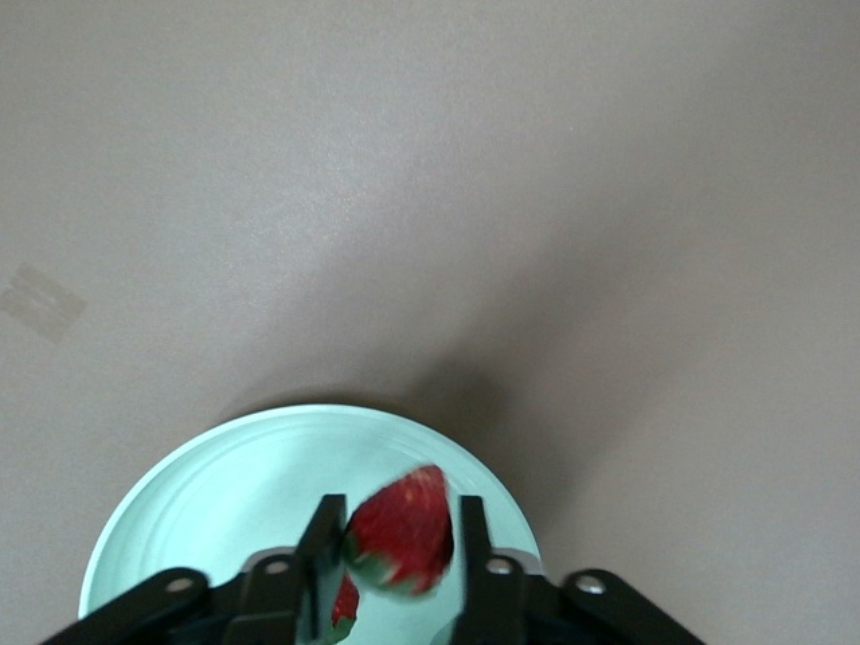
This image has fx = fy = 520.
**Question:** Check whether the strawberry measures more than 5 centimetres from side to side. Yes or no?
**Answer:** no

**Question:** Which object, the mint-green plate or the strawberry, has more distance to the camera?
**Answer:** the mint-green plate

